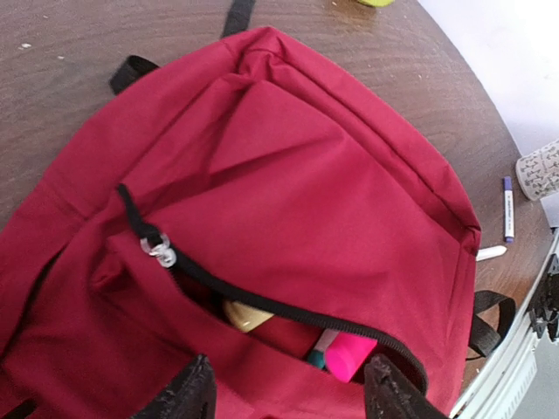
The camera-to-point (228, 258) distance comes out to 5.6 inches.
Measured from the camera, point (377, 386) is 3.1 inches away.
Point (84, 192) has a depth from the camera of 6.3 inches.
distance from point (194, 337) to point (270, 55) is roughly 7.3 inches
